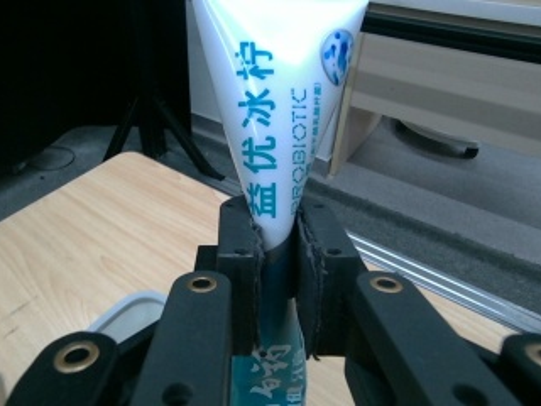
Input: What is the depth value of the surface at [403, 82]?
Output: 1.26 m
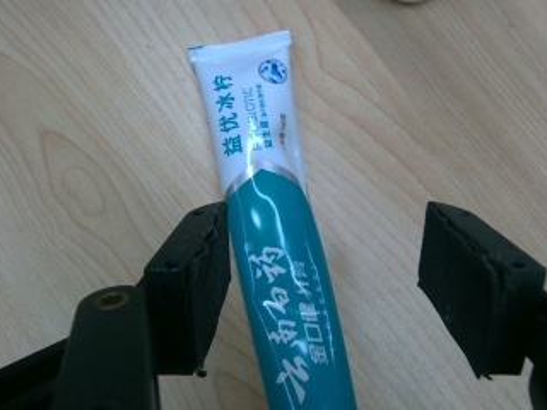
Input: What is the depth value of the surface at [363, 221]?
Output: 0.16 m
